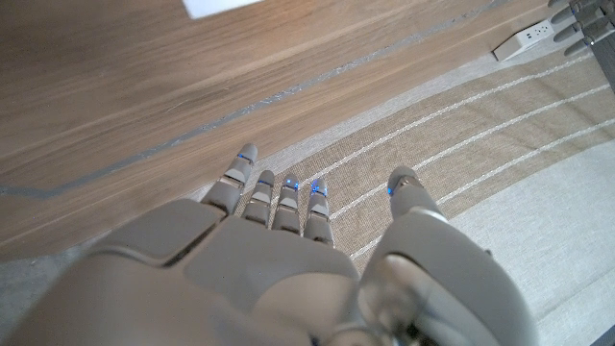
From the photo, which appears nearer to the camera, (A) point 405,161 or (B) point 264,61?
(B) point 264,61

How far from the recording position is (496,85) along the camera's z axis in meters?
0.649

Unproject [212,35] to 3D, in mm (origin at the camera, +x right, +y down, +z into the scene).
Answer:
(-75, -109, 176)

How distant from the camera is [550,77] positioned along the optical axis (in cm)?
67.3

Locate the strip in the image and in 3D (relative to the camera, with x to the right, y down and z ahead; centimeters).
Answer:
(528, 39), at (66.9, -38.2, 63.5)

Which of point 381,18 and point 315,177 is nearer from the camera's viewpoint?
point 381,18

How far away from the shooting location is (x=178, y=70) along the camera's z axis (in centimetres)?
19.1

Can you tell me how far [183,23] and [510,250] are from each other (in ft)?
2.622

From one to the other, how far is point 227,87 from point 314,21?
0.115 meters

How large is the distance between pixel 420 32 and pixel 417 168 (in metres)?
0.321

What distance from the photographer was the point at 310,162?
543 mm

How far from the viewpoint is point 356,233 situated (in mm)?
522

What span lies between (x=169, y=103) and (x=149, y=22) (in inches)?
3.48

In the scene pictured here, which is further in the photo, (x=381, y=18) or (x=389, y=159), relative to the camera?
(x=389, y=159)

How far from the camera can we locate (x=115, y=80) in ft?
0.556

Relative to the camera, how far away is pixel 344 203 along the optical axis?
1.747 ft

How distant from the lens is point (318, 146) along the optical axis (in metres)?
0.554

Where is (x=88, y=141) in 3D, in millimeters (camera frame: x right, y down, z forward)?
(-216, -34, 215)
